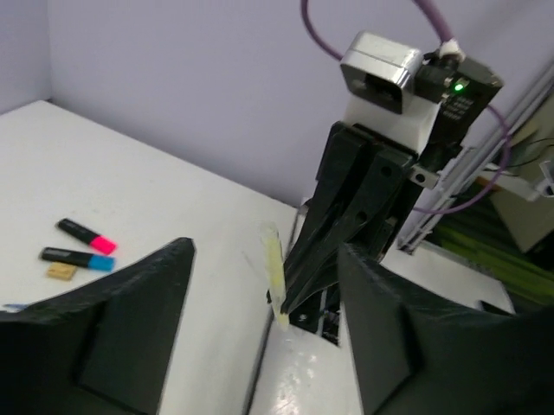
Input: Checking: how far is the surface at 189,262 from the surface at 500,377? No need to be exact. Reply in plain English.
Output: approx 122mm
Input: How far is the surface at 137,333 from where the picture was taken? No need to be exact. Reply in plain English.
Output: Depth: 93mm.
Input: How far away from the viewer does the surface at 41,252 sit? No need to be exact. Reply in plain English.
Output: It's about 523mm away.
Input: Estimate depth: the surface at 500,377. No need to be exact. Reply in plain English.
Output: About 45mm from the camera.
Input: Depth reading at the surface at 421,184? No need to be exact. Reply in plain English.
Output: It's roughly 219mm from the lens.
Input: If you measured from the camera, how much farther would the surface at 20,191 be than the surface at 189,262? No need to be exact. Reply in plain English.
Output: About 462mm further away.
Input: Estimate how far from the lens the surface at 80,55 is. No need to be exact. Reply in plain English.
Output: Its depth is about 792mm.
